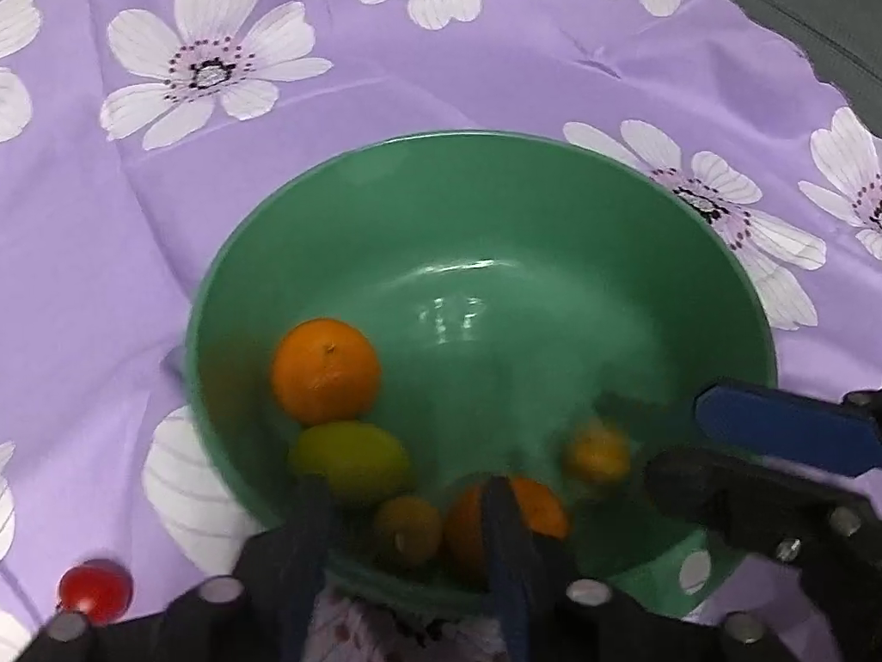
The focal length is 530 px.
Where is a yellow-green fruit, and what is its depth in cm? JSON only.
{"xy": [364, 466], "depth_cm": 18.5}
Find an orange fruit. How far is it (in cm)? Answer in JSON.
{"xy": [326, 369], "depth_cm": 20.2}
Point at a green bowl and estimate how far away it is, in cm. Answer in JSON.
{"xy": [527, 288], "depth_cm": 26.2}
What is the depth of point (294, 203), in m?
0.21
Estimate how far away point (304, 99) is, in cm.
40.8
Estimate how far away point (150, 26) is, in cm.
40.4
